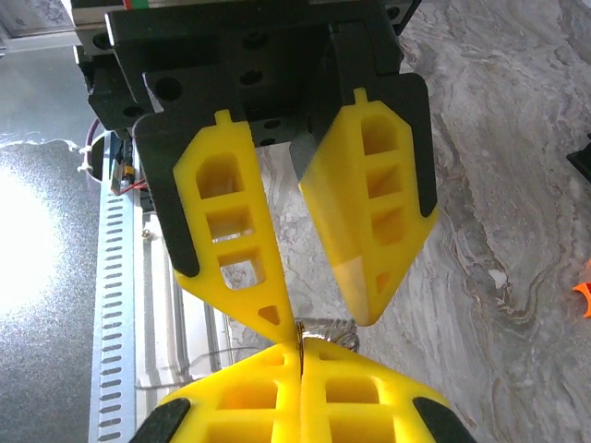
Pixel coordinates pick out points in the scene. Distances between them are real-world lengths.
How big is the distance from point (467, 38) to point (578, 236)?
0.385 metres

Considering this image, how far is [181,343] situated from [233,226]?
0.294 metres

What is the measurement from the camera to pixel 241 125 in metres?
0.088

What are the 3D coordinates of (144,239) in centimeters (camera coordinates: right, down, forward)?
(-17.2, 2.0, 40.7)

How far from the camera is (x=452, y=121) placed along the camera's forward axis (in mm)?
507

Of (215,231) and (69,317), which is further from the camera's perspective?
(69,317)

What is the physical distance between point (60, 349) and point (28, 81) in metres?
0.422

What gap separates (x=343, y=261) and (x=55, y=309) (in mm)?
371

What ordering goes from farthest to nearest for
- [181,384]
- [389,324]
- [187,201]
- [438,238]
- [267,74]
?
[438,238]
[389,324]
[181,384]
[267,74]
[187,201]

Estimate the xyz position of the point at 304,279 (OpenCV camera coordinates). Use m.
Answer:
(0.008, 0.061, 0.385)

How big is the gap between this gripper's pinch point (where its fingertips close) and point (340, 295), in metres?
0.290

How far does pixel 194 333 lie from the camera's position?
0.355 metres

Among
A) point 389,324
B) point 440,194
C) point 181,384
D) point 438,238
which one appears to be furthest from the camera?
point 440,194

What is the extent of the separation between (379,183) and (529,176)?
0.452 m

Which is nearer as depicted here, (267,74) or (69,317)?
(267,74)

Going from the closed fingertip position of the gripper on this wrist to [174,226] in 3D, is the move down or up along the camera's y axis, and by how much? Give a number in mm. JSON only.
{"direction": "up", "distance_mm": 34}

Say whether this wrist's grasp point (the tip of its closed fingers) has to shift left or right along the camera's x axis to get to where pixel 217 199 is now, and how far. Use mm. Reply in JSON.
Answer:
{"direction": "left", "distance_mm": 20}

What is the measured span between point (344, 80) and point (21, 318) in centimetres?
41.7

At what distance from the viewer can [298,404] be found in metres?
0.063

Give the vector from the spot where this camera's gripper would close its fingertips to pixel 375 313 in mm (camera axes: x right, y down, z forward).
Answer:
(22, -9, 10)

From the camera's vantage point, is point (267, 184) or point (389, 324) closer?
point (389, 324)

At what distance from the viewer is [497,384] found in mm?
334

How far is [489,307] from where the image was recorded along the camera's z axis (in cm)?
37.2

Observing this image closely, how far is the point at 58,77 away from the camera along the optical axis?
544 mm

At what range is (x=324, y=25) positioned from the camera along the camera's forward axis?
0.094 metres

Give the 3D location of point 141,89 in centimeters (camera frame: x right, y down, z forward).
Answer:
(-4.1, -3.5, 9.5)

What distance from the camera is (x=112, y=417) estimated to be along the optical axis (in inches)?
12.47
